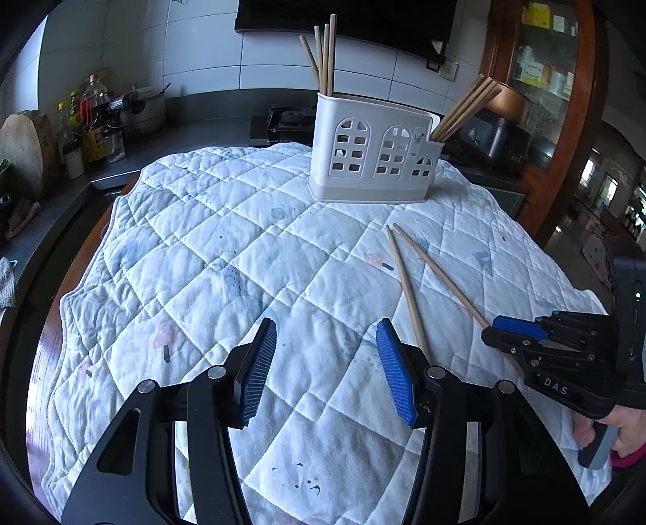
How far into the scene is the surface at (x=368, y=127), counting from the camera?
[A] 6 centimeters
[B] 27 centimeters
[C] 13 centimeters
[B] 27 centimeters
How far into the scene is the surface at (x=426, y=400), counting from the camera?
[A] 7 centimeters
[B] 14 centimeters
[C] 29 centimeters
[A] 7 centimeters
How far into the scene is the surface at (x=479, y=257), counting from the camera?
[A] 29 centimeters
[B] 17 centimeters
[A] 29 centimeters
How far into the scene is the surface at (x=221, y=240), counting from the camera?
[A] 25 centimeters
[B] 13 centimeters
[A] 25 centimeters
